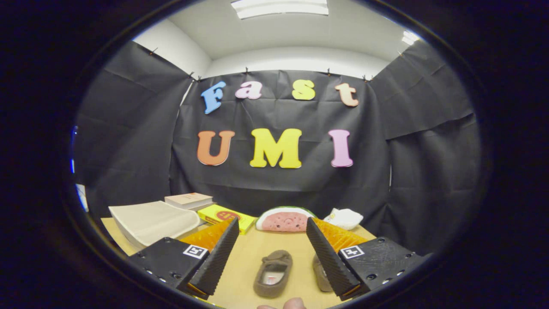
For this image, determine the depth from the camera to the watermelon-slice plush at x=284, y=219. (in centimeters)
56.5 centimeters
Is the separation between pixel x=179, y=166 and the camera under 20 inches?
No
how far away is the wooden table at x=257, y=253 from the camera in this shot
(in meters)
0.363 meters
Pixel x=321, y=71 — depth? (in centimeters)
105.8 centimeters
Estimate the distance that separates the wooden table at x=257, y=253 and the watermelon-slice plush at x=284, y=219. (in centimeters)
23.4 centimeters
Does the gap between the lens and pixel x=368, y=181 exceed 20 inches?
Yes
